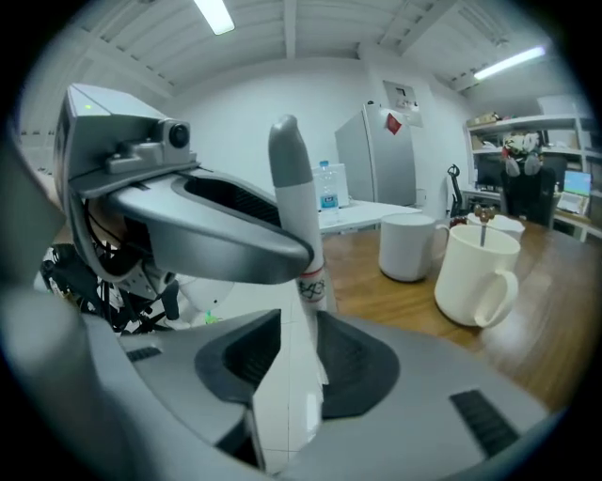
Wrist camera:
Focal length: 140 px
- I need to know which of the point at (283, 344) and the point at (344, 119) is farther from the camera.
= point at (344, 119)
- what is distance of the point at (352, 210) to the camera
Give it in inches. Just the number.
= 27.5
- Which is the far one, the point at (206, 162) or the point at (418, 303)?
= point at (206, 162)
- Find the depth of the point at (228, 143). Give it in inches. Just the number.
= 52.8
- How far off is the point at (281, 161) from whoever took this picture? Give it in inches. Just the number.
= 3.1
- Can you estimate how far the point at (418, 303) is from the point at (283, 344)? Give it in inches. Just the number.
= 37.5
